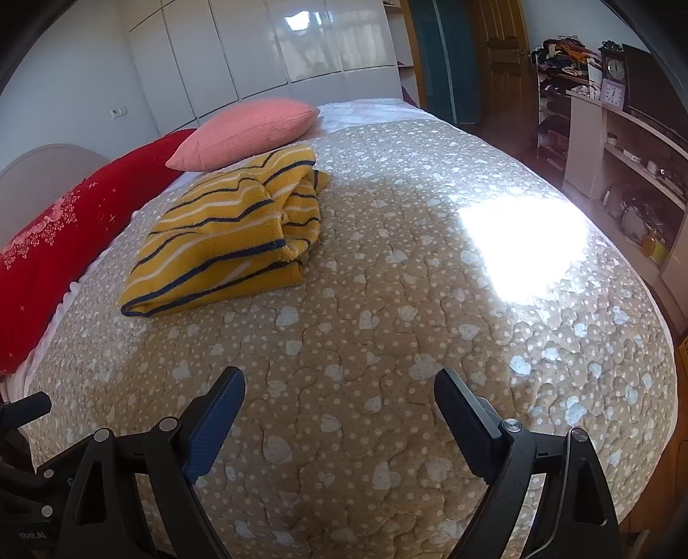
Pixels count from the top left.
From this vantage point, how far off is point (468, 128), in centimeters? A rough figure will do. 222 centimeters from the camera.
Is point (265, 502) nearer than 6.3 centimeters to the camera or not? No
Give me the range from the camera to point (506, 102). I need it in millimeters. Its depth is about 1647 millimeters.
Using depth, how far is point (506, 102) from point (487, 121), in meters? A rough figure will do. 0.44 meters or so.
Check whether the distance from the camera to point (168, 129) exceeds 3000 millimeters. No
